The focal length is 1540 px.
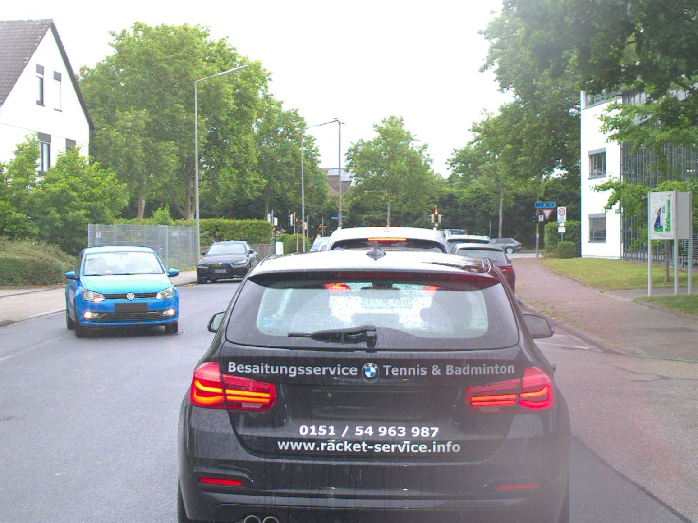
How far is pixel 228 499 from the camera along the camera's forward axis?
6.26m

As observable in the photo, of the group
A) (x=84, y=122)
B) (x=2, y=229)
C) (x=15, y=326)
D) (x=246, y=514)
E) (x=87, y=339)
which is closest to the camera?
(x=246, y=514)

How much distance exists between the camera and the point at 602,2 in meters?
25.7

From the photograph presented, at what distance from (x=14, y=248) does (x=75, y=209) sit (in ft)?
22.9

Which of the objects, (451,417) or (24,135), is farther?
(24,135)

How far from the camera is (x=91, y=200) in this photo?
171 feet

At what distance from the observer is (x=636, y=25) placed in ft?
100

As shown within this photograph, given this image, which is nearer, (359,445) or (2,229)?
(359,445)

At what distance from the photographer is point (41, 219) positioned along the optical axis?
51.7 m

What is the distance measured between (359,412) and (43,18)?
58620 millimetres

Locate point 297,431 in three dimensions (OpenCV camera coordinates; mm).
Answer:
(-207, 686, 6265)

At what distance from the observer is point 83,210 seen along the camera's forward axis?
52134mm

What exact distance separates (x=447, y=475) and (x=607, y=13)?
20384 mm

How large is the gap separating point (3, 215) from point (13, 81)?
717cm

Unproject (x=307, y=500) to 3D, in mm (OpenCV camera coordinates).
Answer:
(-166, 959, 6244)

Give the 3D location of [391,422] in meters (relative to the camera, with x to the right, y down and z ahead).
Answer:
(0.17, 0.65, 6.31)

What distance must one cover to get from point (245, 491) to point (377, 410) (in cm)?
62

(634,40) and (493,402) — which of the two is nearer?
(493,402)

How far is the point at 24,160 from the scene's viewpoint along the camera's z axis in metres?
57.4

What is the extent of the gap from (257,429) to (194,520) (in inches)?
17.6

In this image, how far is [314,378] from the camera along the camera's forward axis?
6.22 metres

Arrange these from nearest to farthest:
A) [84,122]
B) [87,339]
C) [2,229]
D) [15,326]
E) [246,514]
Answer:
[246,514] → [87,339] → [15,326] → [2,229] → [84,122]

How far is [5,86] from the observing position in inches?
2256
